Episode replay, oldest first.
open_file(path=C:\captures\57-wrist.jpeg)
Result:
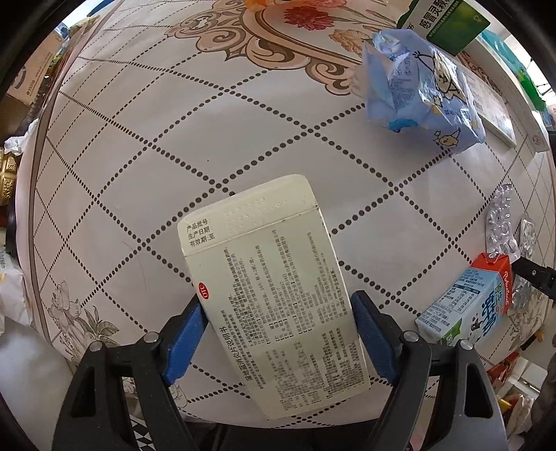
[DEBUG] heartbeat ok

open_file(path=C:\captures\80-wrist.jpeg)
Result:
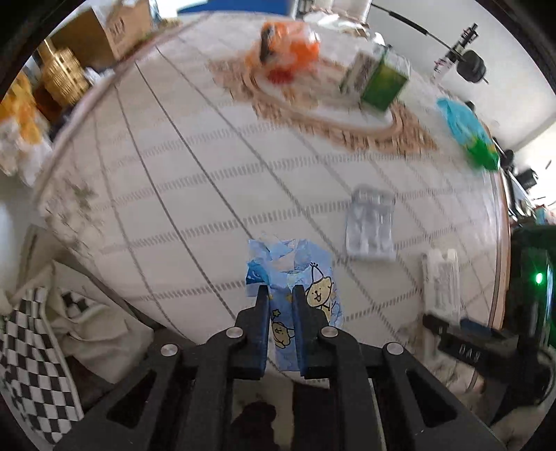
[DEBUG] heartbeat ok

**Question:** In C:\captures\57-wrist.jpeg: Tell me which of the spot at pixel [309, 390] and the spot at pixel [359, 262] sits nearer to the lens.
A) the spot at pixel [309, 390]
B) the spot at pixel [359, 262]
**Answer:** A)

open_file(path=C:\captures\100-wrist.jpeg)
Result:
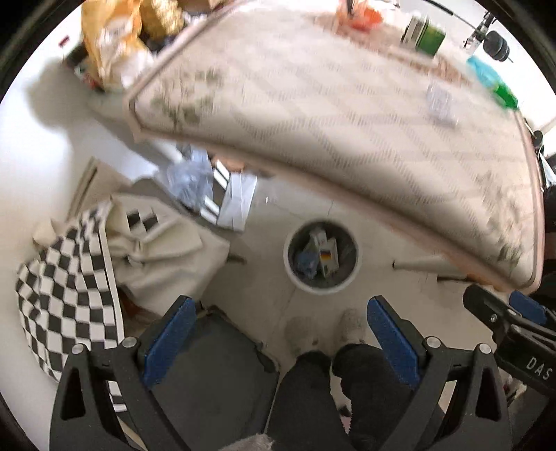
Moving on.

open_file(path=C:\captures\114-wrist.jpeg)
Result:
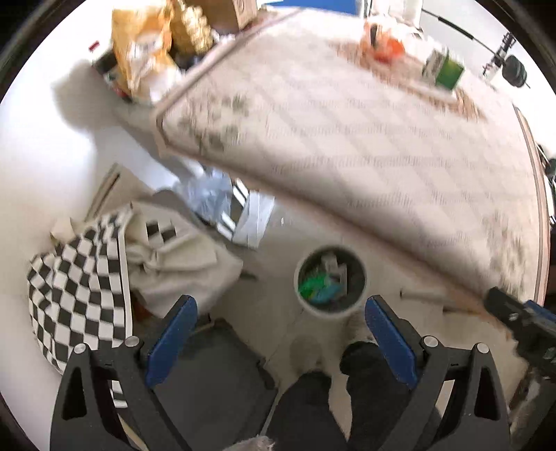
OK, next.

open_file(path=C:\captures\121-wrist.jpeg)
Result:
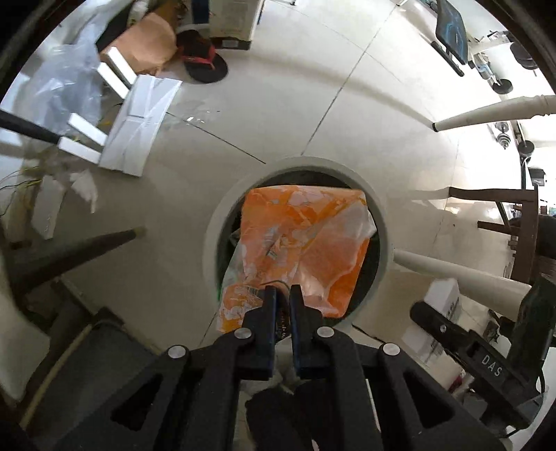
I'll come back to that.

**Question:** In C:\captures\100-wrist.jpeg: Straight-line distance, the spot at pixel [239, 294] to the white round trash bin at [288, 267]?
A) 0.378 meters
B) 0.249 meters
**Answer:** A)

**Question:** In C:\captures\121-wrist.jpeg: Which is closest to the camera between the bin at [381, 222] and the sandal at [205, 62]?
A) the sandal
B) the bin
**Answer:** B)

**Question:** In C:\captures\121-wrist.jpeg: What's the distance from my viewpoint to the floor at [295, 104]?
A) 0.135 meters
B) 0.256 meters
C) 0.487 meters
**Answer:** C)

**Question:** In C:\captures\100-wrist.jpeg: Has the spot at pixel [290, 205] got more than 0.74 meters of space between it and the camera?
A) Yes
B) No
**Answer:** A)

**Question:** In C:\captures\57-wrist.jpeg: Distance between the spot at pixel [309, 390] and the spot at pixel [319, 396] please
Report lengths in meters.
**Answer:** 0.010 meters

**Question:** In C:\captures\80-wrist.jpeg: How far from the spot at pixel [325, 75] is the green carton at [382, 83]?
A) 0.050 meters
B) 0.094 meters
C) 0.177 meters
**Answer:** B)

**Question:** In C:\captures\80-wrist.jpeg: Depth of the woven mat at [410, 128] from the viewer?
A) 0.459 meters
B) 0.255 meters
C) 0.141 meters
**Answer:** B)

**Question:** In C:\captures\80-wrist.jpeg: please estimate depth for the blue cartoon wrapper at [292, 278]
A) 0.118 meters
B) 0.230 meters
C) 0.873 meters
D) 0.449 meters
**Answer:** A)

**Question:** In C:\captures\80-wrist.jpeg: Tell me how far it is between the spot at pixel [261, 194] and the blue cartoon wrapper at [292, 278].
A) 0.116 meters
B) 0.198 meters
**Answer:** A)

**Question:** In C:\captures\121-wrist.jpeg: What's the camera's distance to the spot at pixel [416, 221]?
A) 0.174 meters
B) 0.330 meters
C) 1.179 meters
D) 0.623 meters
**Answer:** D)

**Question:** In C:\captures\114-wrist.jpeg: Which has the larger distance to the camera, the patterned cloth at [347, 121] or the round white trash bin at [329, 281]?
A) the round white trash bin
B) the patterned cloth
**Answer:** A)

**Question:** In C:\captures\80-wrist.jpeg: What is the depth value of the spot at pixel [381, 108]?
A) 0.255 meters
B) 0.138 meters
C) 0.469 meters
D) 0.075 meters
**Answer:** A)

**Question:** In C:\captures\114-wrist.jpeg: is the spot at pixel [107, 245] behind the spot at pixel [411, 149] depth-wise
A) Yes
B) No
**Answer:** A)

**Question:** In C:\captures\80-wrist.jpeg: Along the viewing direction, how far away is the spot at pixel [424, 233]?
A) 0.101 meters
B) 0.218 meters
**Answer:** B)

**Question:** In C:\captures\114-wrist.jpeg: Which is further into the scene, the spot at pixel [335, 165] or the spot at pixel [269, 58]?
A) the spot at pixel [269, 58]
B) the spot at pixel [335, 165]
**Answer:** A)

